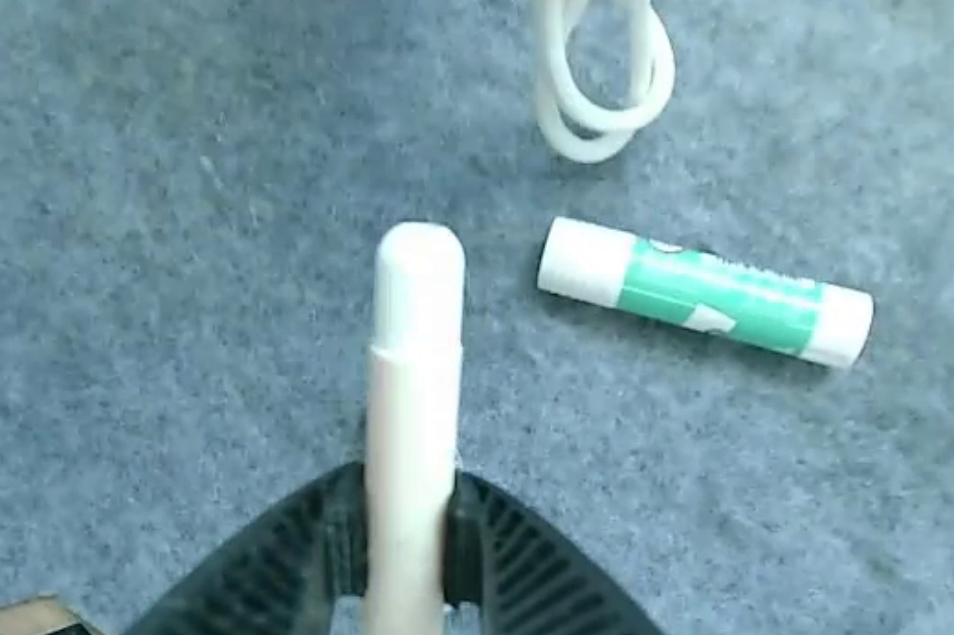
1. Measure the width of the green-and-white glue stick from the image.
Best guess: 20 millimetres.
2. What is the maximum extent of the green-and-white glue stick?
Probably 83 millimetres.
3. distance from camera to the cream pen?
It's about 108 millimetres away.
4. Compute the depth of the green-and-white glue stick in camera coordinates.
I'd say 210 millimetres.
